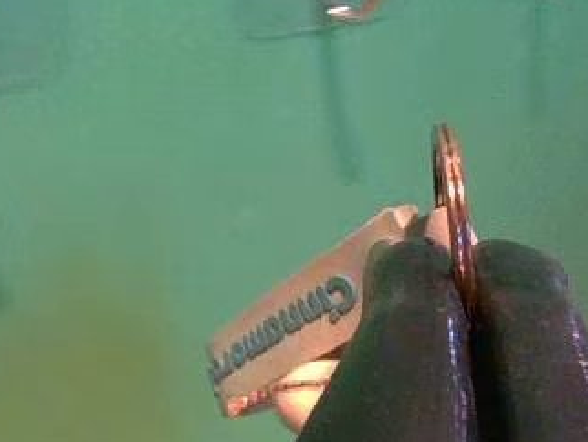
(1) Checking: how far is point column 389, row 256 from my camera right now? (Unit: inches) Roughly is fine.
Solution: 4
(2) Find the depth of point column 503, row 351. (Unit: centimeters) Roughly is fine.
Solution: 7
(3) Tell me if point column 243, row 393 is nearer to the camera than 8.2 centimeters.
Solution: No.
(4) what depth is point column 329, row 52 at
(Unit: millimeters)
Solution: 205
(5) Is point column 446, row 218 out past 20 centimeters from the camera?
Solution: No.
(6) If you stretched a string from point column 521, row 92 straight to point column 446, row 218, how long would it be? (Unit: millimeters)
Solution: 194
